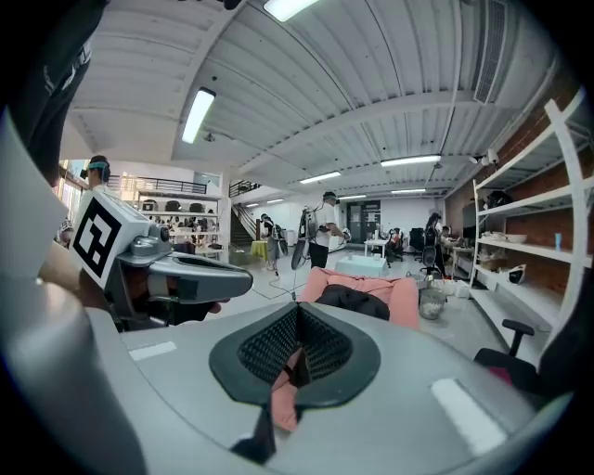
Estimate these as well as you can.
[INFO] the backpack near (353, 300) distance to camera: 426 millimetres
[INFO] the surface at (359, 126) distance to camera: 2030 millimetres
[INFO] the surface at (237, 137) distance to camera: 2421 millimetres
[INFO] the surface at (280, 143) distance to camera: 2684 millimetres
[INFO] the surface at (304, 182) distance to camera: 3906 millimetres
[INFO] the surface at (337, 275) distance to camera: 900 millimetres
